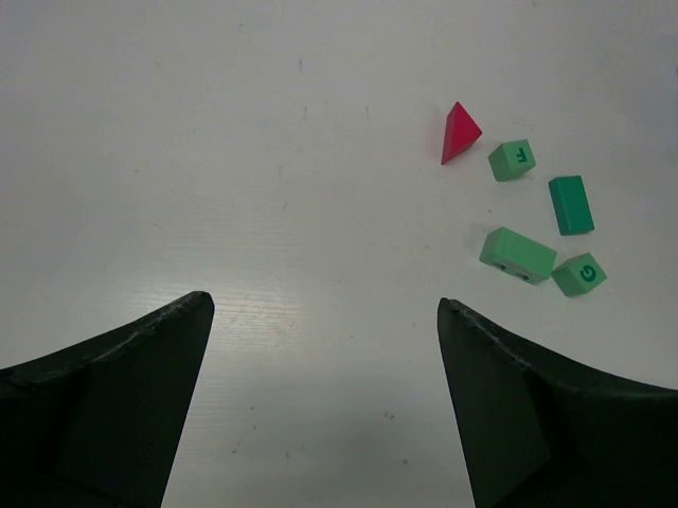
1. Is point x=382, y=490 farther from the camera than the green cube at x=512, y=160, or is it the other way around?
green cube at x=512, y=160
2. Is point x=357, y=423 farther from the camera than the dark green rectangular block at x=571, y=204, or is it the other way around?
dark green rectangular block at x=571, y=204
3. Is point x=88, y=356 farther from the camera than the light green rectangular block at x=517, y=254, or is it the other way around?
light green rectangular block at x=517, y=254
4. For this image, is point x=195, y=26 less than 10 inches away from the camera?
No.
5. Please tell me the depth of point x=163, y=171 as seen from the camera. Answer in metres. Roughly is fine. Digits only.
0.38
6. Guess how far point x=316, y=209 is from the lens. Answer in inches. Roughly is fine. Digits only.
16
